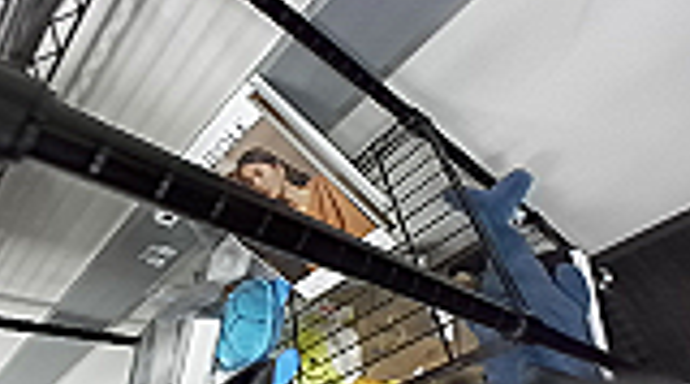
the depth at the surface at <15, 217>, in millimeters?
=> ~627mm
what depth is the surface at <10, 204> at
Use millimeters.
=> ~606mm
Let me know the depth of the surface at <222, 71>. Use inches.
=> ~20.1in
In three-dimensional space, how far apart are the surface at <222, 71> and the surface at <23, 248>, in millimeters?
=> ~542mm
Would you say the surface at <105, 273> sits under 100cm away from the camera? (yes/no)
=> yes
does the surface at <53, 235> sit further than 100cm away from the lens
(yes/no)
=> no
